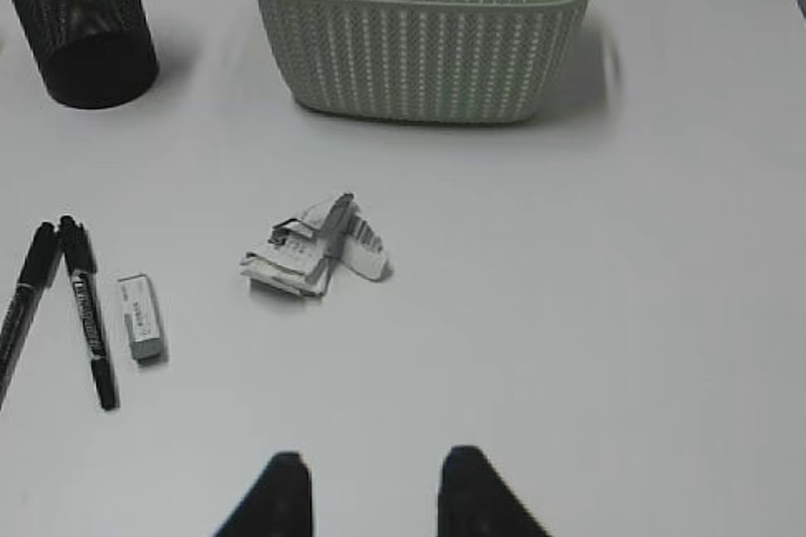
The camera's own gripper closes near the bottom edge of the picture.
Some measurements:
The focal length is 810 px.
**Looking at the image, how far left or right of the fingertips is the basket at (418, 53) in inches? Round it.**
1 in right

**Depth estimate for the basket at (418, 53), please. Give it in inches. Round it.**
18 in

